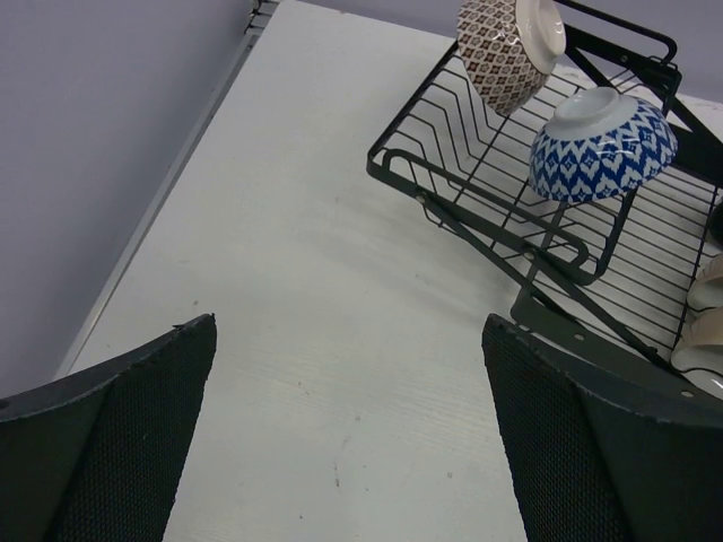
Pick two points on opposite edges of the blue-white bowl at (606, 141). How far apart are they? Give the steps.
True size ≈ 9.1 cm
Opposite edges: (570, 97), (619, 194)
Size in the image = sqrt((619 - 570)^2 + (194 - 97)^2) = 109 px
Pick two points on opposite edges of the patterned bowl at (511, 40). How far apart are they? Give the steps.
True size ≈ 8.4 cm
Opposite edges: (462, 58), (556, 58)
Size in the image = 556 - 462 = 94 px
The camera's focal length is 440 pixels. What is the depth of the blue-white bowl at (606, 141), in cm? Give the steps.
Distance = focal length * true size / size in the image = 440 * 9.1 / 109 = 36.7 cm
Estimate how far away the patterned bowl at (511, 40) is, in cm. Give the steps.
Distance = focal length * true size / size in the image = 440 * 8.4 / 94 = 39.3 cm
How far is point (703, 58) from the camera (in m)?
0.56
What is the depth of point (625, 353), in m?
0.37
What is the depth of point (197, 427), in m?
0.39
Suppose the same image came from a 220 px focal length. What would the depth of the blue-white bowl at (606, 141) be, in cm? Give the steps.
Distance = focal length * true size / size in the image = 220 * 9.1 / 109 = 18.4 cm
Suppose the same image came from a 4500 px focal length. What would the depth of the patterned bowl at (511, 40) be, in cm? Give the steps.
Distance = focal length * true size / size in the image = 4500 * 8.4 / 94 = 402.1 cm
